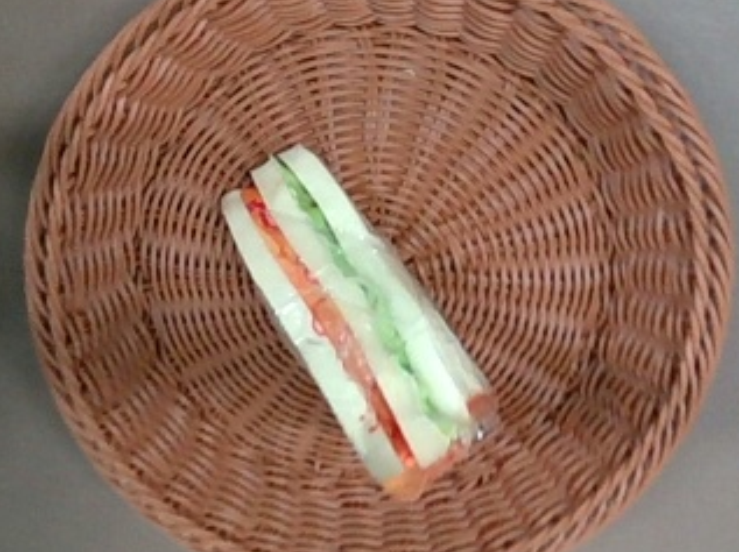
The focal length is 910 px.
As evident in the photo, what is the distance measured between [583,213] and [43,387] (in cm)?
27.7

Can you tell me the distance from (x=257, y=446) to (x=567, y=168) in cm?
19.8

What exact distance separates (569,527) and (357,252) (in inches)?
6.27

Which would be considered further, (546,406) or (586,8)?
(546,406)

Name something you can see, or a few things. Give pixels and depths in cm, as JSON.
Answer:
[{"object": "sandwich", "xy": [360, 320], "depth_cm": 34.0}, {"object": "basket", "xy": [581, 145], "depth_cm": 40.2}]

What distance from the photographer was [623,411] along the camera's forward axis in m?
0.405

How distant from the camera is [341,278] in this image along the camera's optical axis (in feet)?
1.151

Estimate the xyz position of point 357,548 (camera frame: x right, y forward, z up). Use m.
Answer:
(-0.006, 0.426, -0.129)

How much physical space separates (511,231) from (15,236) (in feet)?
0.770

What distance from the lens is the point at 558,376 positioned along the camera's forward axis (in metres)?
0.429

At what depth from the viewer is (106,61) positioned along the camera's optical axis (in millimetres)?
352

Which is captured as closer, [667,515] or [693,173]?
[693,173]

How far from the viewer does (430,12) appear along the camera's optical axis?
372mm

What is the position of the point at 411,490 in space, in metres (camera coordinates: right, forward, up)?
(0.015, 0.319, -0.076)

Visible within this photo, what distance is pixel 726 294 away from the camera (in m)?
0.370

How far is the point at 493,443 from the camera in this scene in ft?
1.450

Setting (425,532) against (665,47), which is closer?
(665,47)

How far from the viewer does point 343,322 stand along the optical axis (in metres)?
0.343
